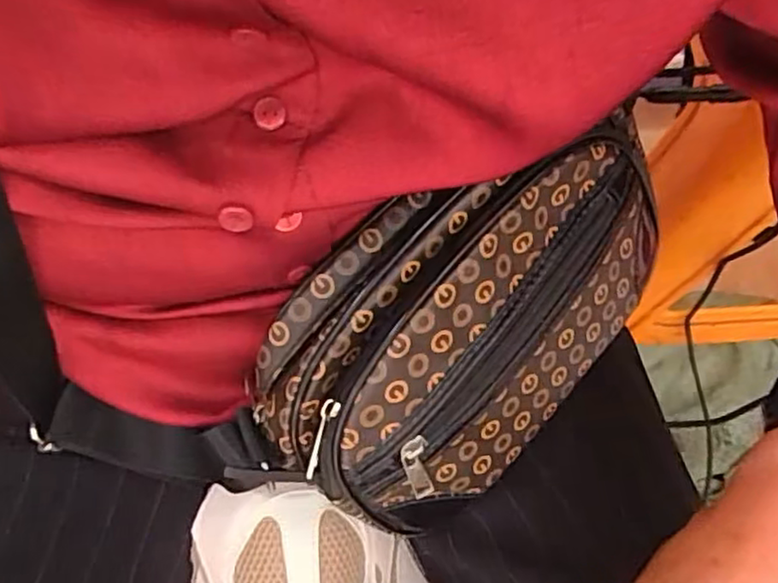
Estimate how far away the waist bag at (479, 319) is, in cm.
31.9
